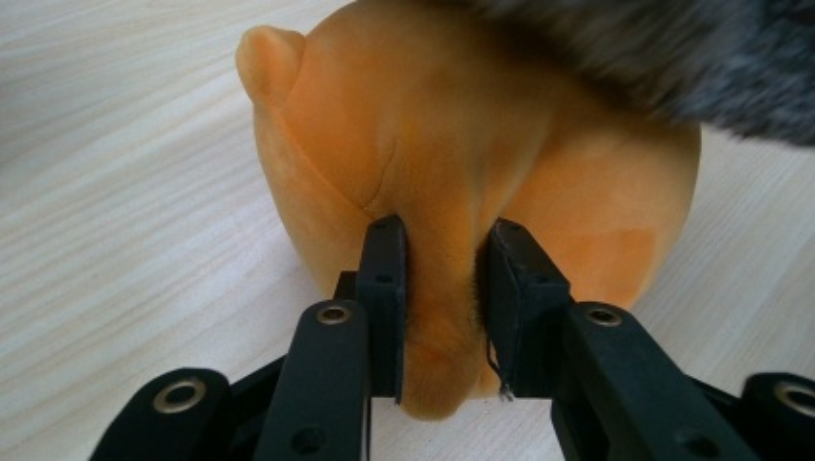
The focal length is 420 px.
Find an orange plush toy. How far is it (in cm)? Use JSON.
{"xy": [429, 125], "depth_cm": 9.6}
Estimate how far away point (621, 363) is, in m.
0.060
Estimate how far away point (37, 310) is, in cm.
15.1
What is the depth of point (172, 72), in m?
0.212
